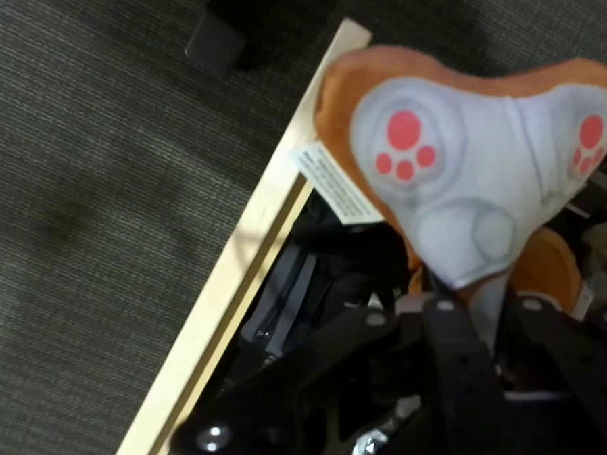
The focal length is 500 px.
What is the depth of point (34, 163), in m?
0.936
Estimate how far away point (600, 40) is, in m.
0.950
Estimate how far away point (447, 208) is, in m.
0.131
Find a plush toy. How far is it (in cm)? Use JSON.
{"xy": [479, 157], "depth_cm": 12.7}
